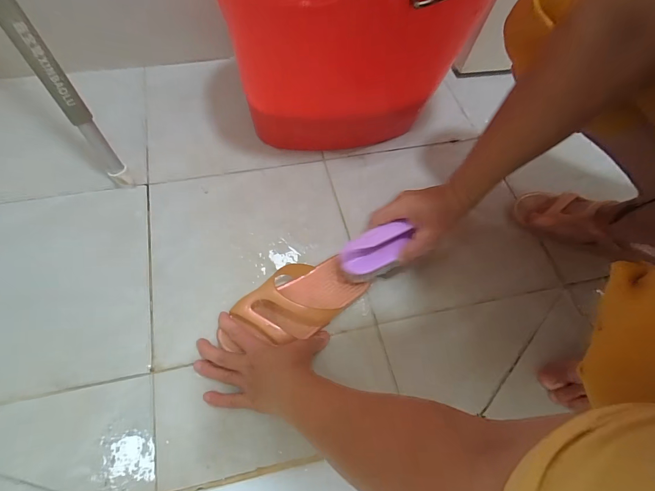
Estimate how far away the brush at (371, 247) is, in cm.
45.3
